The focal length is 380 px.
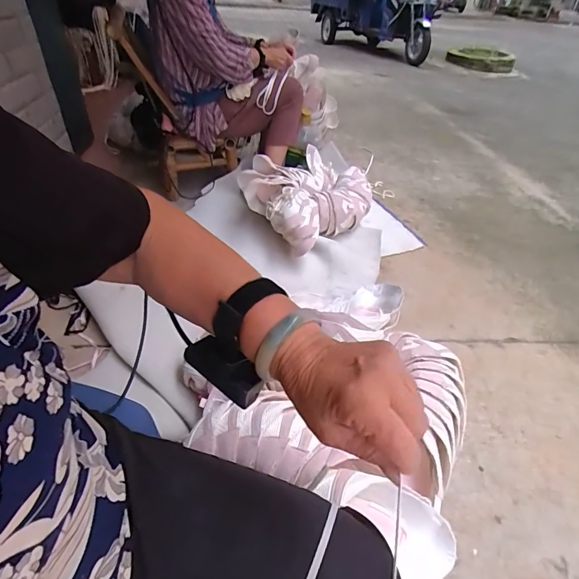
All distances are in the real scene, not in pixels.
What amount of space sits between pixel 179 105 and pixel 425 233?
1.013 m

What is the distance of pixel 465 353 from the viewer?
1.052 metres

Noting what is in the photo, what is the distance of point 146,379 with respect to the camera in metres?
0.835

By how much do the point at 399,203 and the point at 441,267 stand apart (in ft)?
1.594

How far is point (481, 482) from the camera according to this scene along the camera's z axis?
2.537 feet

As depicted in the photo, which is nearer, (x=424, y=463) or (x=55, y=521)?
(x=55, y=521)

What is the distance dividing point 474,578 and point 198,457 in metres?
0.572

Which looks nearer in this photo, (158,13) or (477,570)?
(477,570)

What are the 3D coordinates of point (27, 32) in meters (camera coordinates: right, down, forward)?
(-0.711, -0.695, 1.038)

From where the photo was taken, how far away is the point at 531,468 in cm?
81.3

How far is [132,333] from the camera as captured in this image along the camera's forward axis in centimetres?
100.9

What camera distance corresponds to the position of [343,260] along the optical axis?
50.62 inches

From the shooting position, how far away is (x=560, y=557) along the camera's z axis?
68.4 centimetres

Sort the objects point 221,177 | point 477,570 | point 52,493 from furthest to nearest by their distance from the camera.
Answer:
1. point 221,177
2. point 477,570
3. point 52,493

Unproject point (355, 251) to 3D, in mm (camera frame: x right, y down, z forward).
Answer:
(224, -129, 1302)

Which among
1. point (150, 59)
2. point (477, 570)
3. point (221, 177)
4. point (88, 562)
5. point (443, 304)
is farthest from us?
point (221, 177)

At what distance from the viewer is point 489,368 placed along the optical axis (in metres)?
1.003

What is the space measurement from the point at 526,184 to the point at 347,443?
216.0cm

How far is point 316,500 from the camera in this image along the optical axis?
0.395 metres

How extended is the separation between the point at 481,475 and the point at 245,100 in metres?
1.296

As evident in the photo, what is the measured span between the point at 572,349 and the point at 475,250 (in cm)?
46.4

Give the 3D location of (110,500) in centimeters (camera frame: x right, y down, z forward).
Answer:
(-14.0, 16.5, 29.9)

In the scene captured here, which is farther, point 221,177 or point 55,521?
point 221,177
